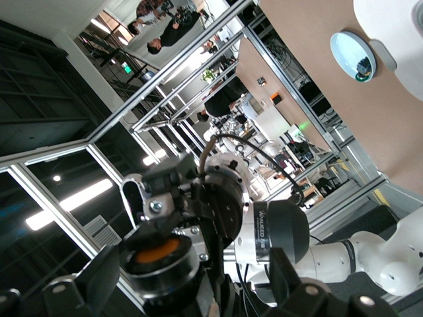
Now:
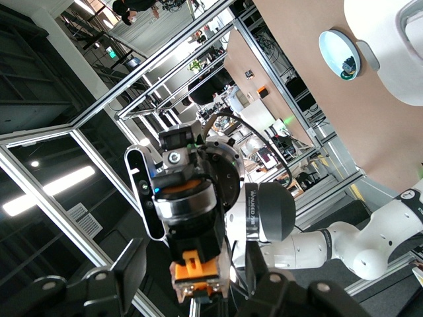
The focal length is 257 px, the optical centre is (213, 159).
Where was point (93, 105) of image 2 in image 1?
[107, 120]
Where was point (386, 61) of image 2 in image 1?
[404, 60]
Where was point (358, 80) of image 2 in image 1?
[374, 82]
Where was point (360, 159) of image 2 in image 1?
[382, 163]
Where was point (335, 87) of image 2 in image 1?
[350, 90]
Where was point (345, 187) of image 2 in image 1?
[367, 192]
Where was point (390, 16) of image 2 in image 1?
[405, 12]
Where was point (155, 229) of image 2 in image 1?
moved
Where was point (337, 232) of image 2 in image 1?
[360, 243]
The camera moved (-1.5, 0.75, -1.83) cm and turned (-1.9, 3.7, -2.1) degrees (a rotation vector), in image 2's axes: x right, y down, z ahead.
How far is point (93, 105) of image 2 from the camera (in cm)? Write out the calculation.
Match in image 1: (107, 120)
Lens distortion: small
Without the rotation = (107, 120) rotated by (1.9, -3.7, 2.1) degrees = (88, 106)
Disparity in x = 88 − 93 = -5 px, too small to triangulate
Depth ≈ 143.5 cm
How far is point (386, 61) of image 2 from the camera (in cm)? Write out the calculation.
Match in image 1: (404, 60)
Lens distortion: small
Without the rotation = (404, 60) rotated by (1.9, -3.7, 2.1) degrees = (385, 61)
Disparity in x = 385 − 386 = -1 px, too small to triangulate
Depth ≈ 43.9 cm
